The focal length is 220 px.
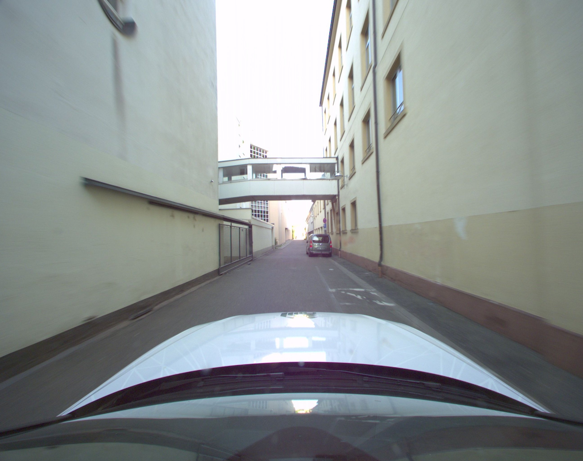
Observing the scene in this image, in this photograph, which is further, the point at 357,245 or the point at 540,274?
the point at 357,245

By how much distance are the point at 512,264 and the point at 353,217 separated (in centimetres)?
928

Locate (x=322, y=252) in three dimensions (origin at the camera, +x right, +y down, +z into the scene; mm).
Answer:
(2067, 1720, 16527)

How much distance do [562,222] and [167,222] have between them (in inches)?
258

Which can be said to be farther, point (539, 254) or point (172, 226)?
point (172, 226)

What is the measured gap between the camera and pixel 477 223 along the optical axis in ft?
11.6

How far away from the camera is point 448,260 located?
4236 millimetres

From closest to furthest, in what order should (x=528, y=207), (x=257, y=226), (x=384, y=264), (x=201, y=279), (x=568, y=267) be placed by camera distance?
(x=568, y=267)
(x=528, y=207)
(x=201, y=279)
(x=384, y=264)
(x=257, y=226)

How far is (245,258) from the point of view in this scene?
489 inches

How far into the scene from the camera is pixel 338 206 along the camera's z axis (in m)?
15.7

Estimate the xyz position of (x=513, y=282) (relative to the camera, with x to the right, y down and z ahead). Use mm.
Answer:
(2943, 704, 2944)

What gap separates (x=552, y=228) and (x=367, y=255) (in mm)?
7150

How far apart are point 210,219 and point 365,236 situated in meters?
6.46

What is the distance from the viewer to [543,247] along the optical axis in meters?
2.49

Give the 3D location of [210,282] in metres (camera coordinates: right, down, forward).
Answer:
(-2.88, 1.77, 7.35)

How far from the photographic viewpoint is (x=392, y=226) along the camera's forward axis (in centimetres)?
678

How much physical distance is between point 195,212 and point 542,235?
23.6 ft

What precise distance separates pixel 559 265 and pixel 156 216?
644 cm

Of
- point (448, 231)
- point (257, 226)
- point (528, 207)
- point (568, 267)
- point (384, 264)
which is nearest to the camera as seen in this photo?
point (568, 267)

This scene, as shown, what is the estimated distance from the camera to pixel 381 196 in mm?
7393

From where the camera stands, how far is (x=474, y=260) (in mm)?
3619

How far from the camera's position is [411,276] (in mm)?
5644

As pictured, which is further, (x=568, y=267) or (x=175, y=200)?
(x=175, y=200)
